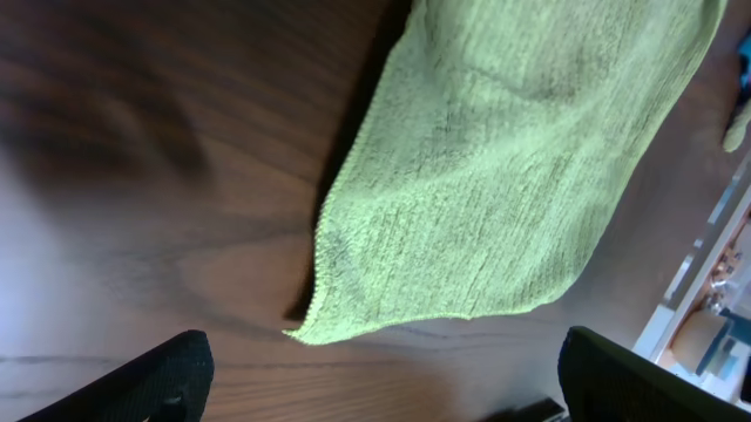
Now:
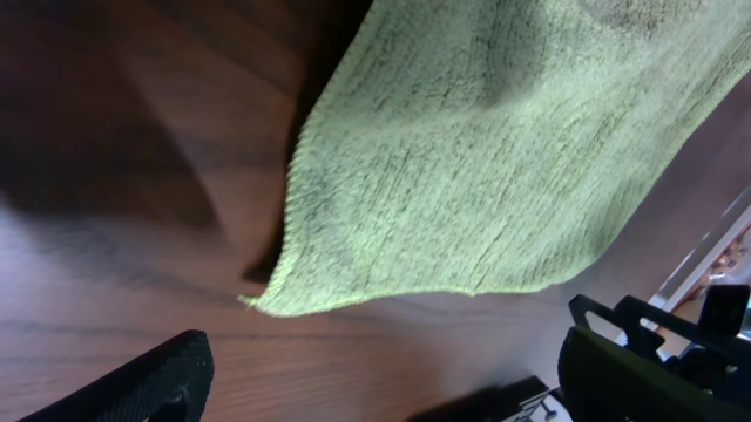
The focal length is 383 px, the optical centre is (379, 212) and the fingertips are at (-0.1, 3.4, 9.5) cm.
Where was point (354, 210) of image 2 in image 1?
[361, 258]
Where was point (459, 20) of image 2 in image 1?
[421, 120]
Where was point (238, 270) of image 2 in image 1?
[281, 311]
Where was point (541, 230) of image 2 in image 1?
[520, 257]
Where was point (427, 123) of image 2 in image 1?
[409, 188]
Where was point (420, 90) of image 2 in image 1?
[400, 170]
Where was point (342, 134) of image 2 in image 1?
[349, 205]
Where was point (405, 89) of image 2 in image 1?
[389, 171]
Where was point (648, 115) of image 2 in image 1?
[594, 152]
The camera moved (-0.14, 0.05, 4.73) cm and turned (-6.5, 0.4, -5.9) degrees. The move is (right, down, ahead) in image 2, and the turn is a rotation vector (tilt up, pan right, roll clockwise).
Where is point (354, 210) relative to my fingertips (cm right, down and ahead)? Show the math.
In image 1: (361, 258)
Lens distortion: small
Corrected for the turn = (361, 258) rotated by (6.5, -0.4, 5.9) degrees = (356, 212)
Parallax in x = 356 - 354 = 2 px, too small to triangulate
Depth by eye: about 14.1 cm
Right of the camera = (x - centre x) * depth / focal length = (354 - 379) * 14.1 / 383 = -0.9 cm
Down from the camera = (y - centre y) * depth / focal length = (210 - 212) * 14.1 / 383 = -0.1 cm
Offset = (right, down, depth) - fingertips = (-0.9, -0.1, 14.1) - (-0.1, 3.4, 9.5) = (-0.8, -3.5, 4.6) cm
Between the fingers? no
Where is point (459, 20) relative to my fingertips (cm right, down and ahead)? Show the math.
In image 1: (421, 120)
Lens distortion: small
Corrected for the turn = (421, 120) rotated by (6.5, -0.4, 5.9) degrees = (432, 78)
Parallax in y = 78 - 20 = 58 px
Pixels from centre = 78 - 212 = -134 px
Depth = (focal length * move down - pixels from centre * move ahead) / parallax = (383 * 0.05 - (-134) * 4.73) / 58 = (19.15 - (-633.82)) / 58 = 652.97 / 58 = 11.3 cm
Right of the camera = (x - centre x) * depth / focal length = (459 - 379) * 11.3 / 383 = 2.4 cm
Down from the camera = (y - centre y) * depth / focal length = (20 - 212) * 11.3 / 383 = -5.7 cm
Offset = (right, down, depth) - fingertips = (2.4, -5.7, 11.3) - (-0.1, 3.4, 9.5) = (2.5, -9.1, 1.8) cm
Between the fingers? no
